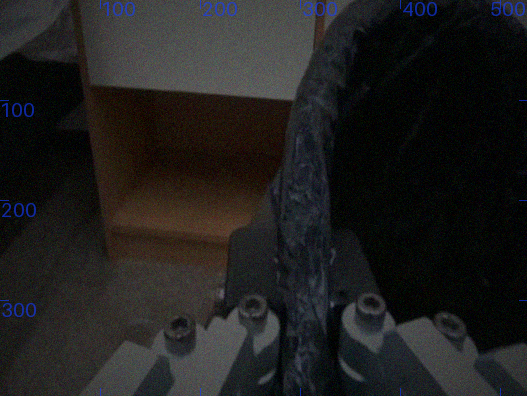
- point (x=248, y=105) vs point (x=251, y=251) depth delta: 31.5 inches
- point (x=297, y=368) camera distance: 3.4 inches
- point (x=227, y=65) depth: 22.9 inches
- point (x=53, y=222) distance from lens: 32.0 inches
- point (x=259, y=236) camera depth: 4.7 inches
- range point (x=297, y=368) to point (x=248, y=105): 33.5 inches
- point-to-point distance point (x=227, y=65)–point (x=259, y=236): 19.4 inches
